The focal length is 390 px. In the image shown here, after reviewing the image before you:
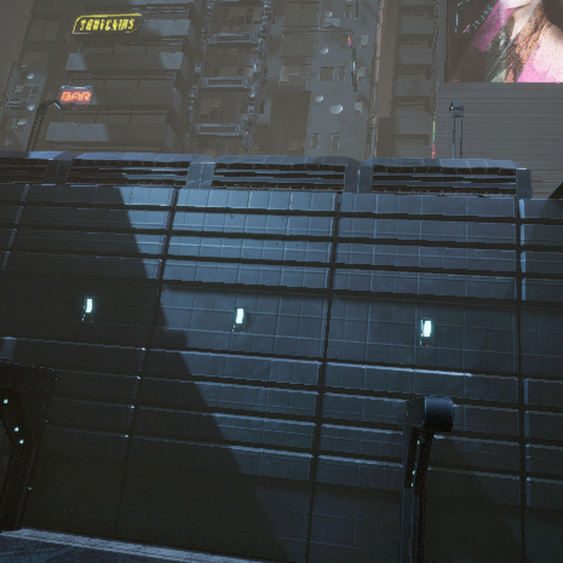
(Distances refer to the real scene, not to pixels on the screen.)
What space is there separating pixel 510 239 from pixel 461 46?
44.0m

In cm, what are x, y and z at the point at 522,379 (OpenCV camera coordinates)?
(734, 298, 1079)

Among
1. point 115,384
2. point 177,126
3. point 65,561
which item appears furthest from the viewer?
point 177,126

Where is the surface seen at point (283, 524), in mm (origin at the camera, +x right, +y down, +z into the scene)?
(92, 7247, 10829)

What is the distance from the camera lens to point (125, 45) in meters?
32.7

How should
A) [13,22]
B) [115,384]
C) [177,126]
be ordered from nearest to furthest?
[115,384] → [177,126] → [13,22]

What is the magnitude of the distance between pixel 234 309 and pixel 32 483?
8.33 metres

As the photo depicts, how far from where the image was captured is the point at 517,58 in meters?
45.8

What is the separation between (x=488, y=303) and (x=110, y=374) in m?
12.6

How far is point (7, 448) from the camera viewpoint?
43.5 ft

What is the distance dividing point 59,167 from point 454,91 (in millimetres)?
24748

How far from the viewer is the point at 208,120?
107ft

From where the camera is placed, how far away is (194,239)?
14376 mm

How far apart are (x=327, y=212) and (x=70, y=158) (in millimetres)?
11572

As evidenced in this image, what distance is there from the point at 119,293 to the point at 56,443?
5287 millimetres

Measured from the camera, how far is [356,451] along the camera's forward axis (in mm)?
10905

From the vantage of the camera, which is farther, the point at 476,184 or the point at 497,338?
the point at 476,184

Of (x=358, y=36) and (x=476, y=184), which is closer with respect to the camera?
(x=476, y=184)

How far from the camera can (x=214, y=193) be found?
14.8m

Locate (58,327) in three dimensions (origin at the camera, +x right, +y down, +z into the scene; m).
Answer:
(-7.76, 1.73, 14.52)

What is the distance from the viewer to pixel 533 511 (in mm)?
9580

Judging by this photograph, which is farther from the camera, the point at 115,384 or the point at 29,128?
the point at 29,128

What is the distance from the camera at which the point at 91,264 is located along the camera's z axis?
14.9 meters
